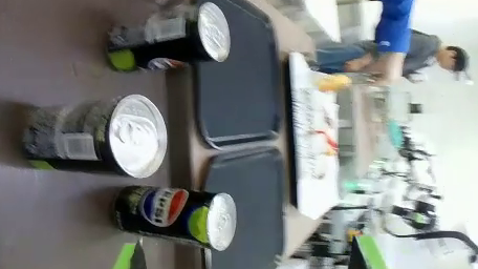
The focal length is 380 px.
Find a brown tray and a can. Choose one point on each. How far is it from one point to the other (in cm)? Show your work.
Brown tray: at (44, 11), depth ≈ 30.4 cm
Can: at (194, 218), depth ≈ 31.8 cm
Gap across the image ≈ 22.8 cm
Depth gap = 31.8 − 30.4 = 1.4 cm
Distance = √(gap across the image² + depth gap²) = √(22.8² + 1.4²) = 22.8 cm
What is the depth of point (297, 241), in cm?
90.5
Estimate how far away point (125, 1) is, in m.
0.406
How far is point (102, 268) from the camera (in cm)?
35.1
